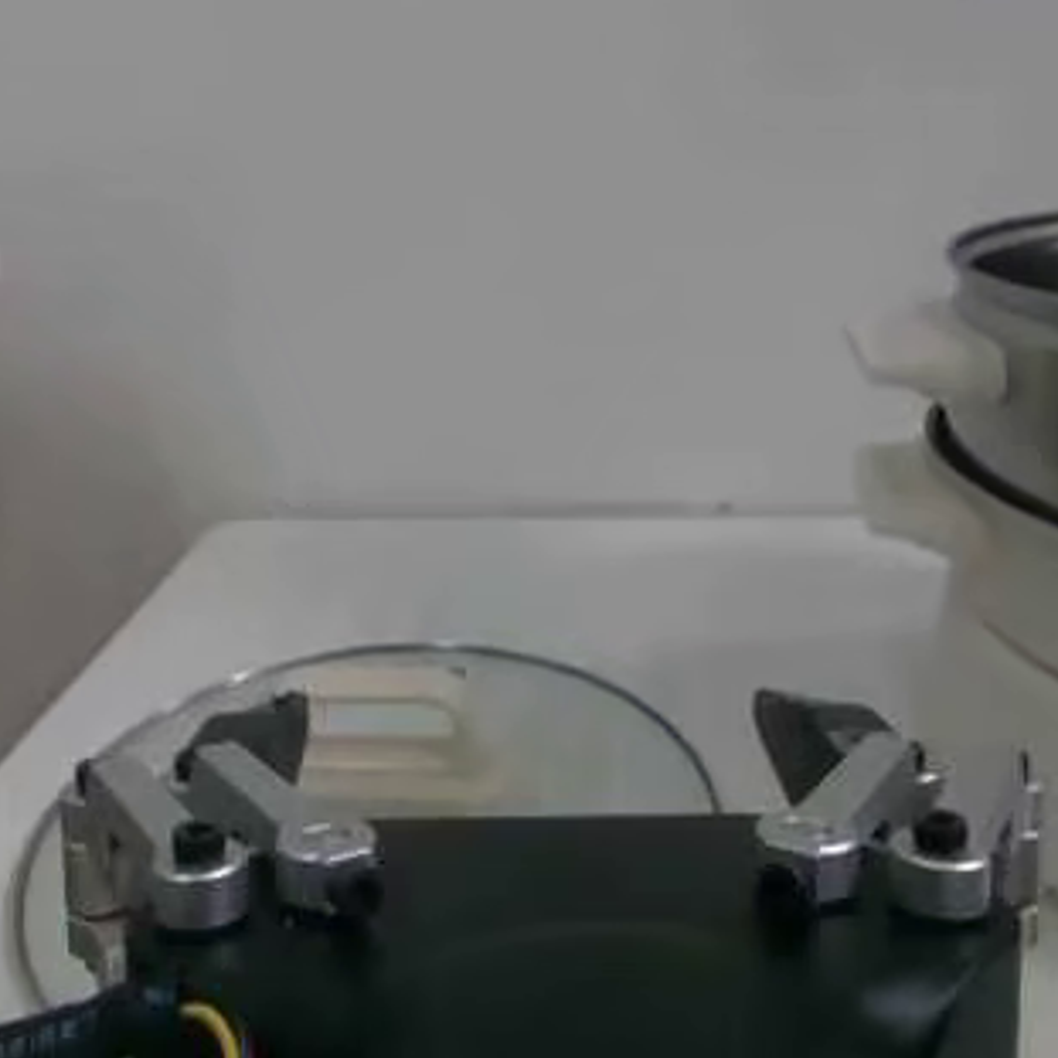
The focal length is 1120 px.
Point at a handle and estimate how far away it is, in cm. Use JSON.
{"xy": [923, 355], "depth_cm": 38.2}
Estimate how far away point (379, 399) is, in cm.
76.7
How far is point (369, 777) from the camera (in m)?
0.445
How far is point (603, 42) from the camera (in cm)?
67.2
